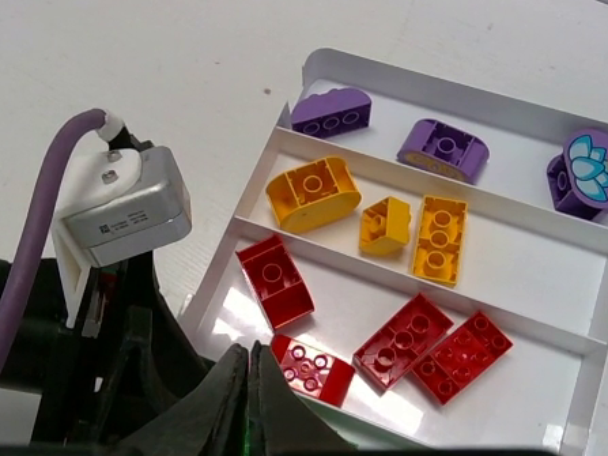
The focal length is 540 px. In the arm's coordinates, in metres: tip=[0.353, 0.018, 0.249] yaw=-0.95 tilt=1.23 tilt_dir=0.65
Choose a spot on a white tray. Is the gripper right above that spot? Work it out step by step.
White tray: at (542, 270)
Where the gripper would land: (290, 436)
Gap right in the picture: about 0.184 m
Gap up in the picture: about 0.116 m
Picture right, in the arm's axes = (cos(yaw), sin(yaw)) = (cos(-0.95), sin(-0.95)) = (0.582, -0.813)
Picture up, in the arm's axes = (-sin(yaw), cos(yaw)) = (0.813, 0.582)
Move = gap right * picture right + gap up * picture up = 0.184 * (0.582, -0.813) + 0.116 * (0.813, 0.582) = (0.201, -0.082) m
Target = tip + move = (0.353, 0.018) + (0.201, -0.082) = (0.554, -0.064) m
Distance to move = sqrt(0.201^2 + (-0.082)^2) = 0.217 m
Lined up (within 0.02 m)? 0.217 >= 0.02, so no
